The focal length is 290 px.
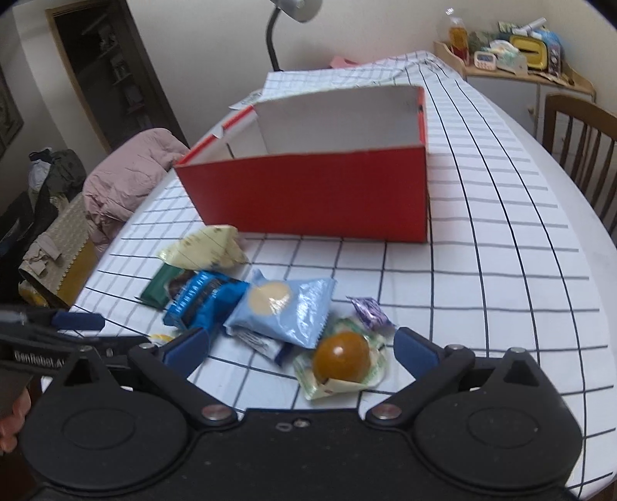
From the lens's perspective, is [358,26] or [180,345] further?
[358,26]

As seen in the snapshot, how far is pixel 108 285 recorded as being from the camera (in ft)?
1.225

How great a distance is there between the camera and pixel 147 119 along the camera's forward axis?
268.3 centimetres

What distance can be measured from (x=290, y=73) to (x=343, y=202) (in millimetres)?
916

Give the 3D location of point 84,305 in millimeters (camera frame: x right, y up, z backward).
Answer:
(-347, -69, -355)

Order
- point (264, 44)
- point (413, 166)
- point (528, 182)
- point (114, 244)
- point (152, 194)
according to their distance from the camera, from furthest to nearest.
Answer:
1. point (264, 44)
2. point (152, 194)
3. point (114, 244)
4. point (528, 182)
5. point (413, 166)

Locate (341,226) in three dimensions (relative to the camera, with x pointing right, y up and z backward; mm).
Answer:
(40, 38, -295)

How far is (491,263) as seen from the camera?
0.770 ft

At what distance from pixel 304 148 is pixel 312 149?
1.5 centimetres

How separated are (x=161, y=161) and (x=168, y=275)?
98.3 cm

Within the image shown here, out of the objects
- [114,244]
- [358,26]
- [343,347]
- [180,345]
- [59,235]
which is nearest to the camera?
[180,345]

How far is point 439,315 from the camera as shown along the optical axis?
0.218m

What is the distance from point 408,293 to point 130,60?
3.188m

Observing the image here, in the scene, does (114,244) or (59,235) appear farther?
(59,235)

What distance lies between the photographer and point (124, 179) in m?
0.972

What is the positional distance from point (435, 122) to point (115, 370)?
59.0cm

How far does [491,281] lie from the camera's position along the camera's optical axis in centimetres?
22.2

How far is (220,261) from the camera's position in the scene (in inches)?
11.20

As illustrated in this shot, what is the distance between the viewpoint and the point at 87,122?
1554mm

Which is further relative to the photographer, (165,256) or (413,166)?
(165,256)

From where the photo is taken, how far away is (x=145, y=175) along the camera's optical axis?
970mm

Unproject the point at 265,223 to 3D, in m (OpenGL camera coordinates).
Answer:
(-0.045, 0.046, -0.334)

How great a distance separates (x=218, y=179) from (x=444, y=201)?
0.863 feet
